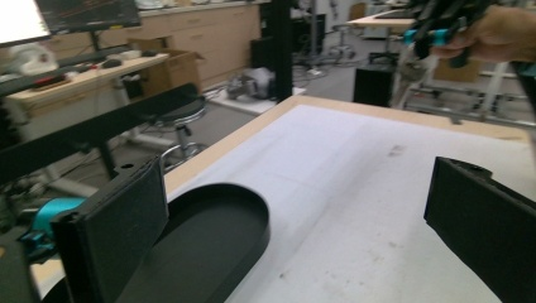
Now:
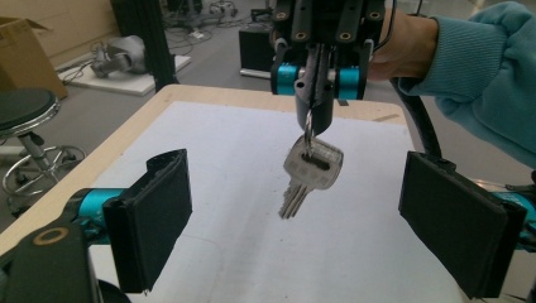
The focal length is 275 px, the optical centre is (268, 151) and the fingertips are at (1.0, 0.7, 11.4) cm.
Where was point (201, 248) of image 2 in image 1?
[313, 193]
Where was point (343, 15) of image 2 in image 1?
[451, 6]
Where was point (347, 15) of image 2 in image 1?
[453, 6]
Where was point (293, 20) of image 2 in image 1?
[423, 11]
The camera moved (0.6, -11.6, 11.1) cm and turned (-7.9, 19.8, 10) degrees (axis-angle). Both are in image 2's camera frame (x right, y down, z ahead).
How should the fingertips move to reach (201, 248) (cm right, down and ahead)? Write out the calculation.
Match in image 1: (313, 193)
Lens distortion: small
Corrected for the turn = (313, 193) rotated by (7.9, -19.8, -10) degrees = (221, 155)
Parallax in y = 155 - 248 = -93 px
Pixels from centre = 155 - 151 = 4 px
Depth = (focal length * move down - pixels from centre * move ahead) / parallax = (275 * (-11.6) - 4 * 11.1) / (-93) = (-3190 - 44.4) / (-93) = -3234.4 / (-93) = 34.8 cm
Right of the camera = (x - centre x) * depth / focal length = (201 - 268) * 34.8 / 275 = -8.5 cm
Down from the camera = (y - centre y) * depth / focal length = (248 - 151) * 34.8 / 275 = 12.3 cm
From the fingertips = (right, down, depth) - fingertips = (-8.5, 12.3, 34.8) - (1.0, 0.7, 11.4) = (-9.5, 11.6, 23.4) cm
Is that point where the fingertips would close? no
